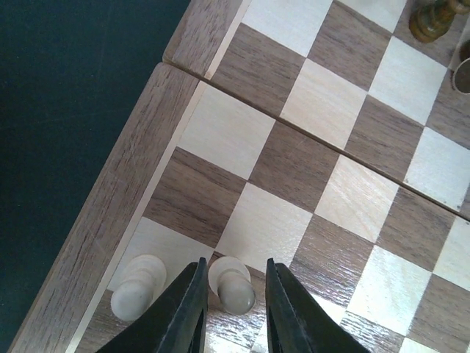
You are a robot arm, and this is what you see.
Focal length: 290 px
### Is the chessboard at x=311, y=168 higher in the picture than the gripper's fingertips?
Yes

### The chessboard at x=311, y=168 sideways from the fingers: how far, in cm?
Right: 2.9 cm

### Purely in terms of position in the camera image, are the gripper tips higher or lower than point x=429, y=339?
Higher

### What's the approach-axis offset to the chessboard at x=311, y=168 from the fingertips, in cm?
3.7 cm

